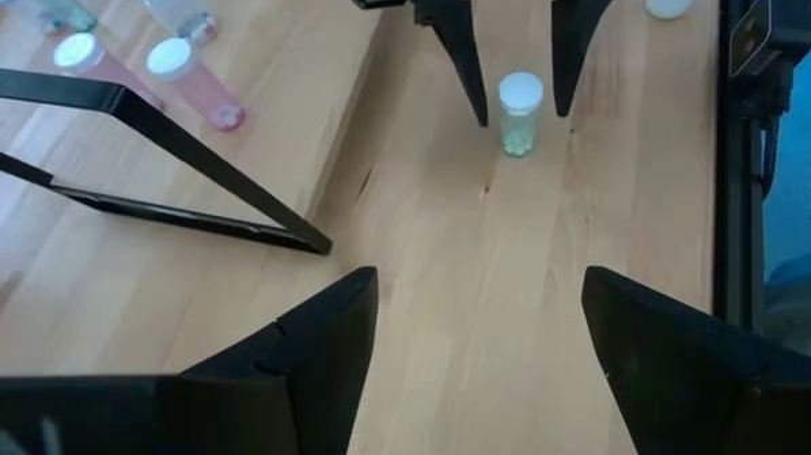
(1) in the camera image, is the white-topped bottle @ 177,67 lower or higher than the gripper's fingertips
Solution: higher
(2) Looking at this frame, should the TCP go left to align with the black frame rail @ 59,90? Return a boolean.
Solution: true
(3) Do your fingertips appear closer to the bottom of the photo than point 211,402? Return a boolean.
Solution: false
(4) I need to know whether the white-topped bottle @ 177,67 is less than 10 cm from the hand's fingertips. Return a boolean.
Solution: false
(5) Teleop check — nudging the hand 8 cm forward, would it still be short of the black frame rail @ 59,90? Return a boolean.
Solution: false
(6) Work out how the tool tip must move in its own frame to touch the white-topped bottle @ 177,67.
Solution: 15.9 cm to the left; 5.0 cm up; 16.3 cm forward
